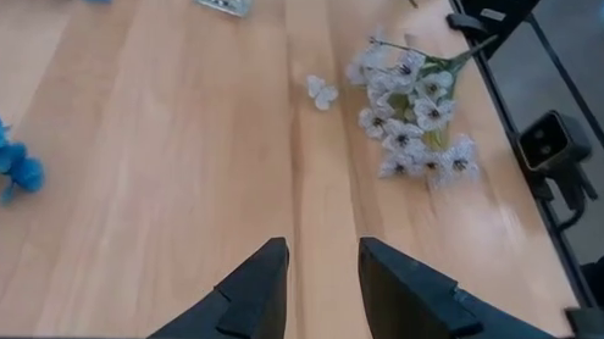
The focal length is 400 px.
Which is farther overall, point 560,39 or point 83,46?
point 560,39

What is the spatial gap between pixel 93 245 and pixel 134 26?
0.684ft

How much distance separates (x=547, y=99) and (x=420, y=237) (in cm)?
239.7

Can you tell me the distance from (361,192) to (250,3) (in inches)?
9.28

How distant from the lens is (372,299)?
3.63 inches

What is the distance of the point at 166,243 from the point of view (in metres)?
0.240

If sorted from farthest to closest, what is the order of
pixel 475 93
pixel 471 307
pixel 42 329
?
pixel 475 93
pixel 42 329
pixel 471 307

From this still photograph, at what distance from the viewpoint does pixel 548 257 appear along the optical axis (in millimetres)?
333

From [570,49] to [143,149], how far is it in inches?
126.22

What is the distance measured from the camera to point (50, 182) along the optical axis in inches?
9.44

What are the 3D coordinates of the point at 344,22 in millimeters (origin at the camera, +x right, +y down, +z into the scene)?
(47, -162, 449)

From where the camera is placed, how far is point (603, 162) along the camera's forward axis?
208.6 cm

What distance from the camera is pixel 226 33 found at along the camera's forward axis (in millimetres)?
375

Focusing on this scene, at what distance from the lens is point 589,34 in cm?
296.6

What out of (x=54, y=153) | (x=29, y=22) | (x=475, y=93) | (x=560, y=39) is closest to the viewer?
(x=54, y=153)

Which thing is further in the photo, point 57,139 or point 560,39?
point 560,39

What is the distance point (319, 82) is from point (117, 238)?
8.44 inches

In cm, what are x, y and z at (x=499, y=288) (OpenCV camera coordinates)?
(14.9, 9.0, 29.9)

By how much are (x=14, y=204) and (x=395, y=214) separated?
259 mm

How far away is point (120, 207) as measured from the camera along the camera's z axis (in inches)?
9.62

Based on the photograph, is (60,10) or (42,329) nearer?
(42,329)

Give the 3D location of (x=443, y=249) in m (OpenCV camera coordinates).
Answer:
(0.108, 0.061, 0.304)

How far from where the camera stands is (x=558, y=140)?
0.364 m
